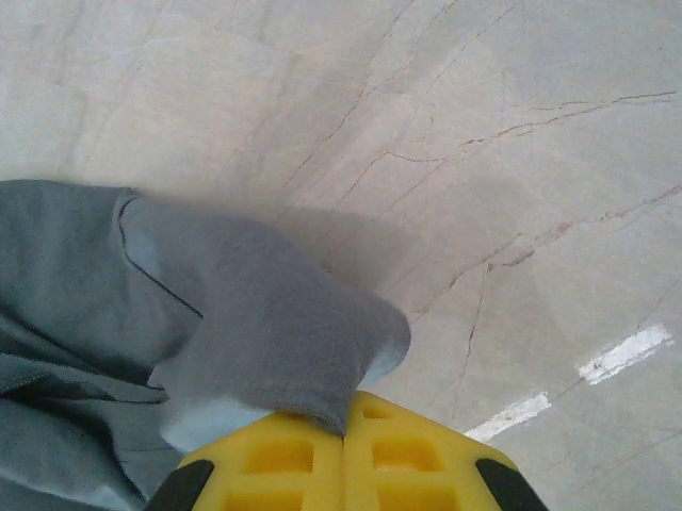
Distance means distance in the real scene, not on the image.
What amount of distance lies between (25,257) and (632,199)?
333 mm

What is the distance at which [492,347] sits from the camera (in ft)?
0.621

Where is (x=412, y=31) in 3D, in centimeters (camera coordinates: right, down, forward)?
(3.4, -10.0, 18.3)

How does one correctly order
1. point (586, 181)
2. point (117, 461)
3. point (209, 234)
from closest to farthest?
point (586, 181) < point (209, 234) < point (117, 461)

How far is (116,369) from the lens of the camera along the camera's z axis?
0.834 ft

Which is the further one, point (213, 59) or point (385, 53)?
point (213, 59)

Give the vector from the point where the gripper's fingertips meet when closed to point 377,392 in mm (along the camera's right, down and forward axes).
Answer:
(19, 33, 117)

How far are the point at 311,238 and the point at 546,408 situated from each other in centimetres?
13.3

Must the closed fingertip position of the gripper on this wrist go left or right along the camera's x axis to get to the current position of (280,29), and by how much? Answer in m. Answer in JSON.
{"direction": "left", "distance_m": 0.028}

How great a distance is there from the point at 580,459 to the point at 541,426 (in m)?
0.021

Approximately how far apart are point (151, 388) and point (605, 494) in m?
0.233

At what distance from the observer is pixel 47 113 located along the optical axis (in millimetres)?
256

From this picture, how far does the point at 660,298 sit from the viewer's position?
0.546 ft

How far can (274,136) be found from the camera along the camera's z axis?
21.0cm

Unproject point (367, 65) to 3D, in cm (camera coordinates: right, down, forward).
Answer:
(1.4, -8.8, 19.2)

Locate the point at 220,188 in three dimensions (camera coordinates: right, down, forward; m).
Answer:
(-0.062, -0.036, 0.224)

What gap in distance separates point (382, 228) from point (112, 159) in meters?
0.166

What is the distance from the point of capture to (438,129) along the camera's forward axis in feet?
0.608

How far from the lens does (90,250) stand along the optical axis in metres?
0.250

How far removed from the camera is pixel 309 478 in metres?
0.061

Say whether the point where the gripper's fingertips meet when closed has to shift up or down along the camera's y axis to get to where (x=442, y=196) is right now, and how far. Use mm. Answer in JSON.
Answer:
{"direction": "up", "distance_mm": 62}

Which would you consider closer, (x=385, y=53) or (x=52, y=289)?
(x=385, y=53)

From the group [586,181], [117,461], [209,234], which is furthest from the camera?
[117,461]

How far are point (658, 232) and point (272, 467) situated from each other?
17.2 cm

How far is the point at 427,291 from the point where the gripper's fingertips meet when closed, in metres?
0.112

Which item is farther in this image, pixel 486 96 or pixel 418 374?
pixel 418 374

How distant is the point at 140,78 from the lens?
0.232 meters
